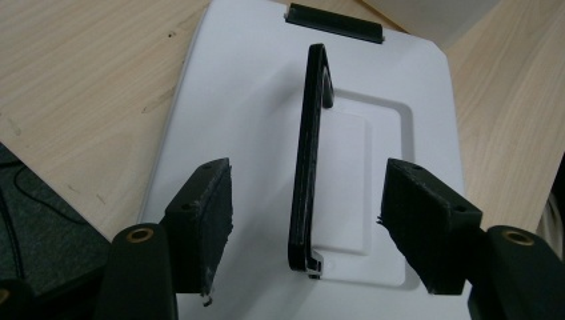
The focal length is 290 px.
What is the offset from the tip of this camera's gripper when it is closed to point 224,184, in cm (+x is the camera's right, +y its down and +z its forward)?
(-2.8, 0.0, -1.9)

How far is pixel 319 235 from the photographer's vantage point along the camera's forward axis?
151mm

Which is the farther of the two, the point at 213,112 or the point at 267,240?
the point at 213,112

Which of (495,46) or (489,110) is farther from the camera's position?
(495,46)

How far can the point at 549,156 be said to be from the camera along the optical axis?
0.23 m

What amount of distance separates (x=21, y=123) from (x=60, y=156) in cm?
3.1

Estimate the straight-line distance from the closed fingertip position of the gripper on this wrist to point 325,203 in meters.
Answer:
0.05

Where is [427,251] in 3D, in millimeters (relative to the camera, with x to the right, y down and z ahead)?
(40, 25, 79)

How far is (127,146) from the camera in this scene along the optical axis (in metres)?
0.17

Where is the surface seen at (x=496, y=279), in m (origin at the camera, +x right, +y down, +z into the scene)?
(0.045, 0.025, 0.060)

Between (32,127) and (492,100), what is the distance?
12.91 inches

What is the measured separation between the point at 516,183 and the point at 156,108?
0.26 meters

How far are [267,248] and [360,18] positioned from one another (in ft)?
0.68

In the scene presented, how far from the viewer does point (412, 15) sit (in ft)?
0.74

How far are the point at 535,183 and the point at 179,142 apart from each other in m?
0.25

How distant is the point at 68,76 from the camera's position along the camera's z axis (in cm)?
18.1

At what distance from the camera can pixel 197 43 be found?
0.593ft

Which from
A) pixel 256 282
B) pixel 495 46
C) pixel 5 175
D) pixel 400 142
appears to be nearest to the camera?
pixel 256 282

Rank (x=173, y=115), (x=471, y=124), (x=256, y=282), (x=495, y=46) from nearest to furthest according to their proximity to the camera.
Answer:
(x=256, y=282) < (x=173, y=115) < (x=471, y=124) < (x=495, y=46)

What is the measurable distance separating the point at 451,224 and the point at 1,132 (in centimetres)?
22.3

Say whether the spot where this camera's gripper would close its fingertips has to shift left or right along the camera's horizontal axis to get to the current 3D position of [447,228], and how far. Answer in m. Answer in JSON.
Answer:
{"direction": "right", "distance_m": 0.032}

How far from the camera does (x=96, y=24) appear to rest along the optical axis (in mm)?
197

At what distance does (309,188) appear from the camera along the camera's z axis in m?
0.11

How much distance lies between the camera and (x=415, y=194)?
8.5 cm

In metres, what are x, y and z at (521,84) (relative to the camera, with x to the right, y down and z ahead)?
(0.209, -0.066, 0.250)

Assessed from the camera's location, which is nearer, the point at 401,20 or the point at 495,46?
the point at 401,20

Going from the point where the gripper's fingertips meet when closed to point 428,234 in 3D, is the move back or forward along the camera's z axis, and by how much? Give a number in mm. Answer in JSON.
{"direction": "back", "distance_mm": 35}
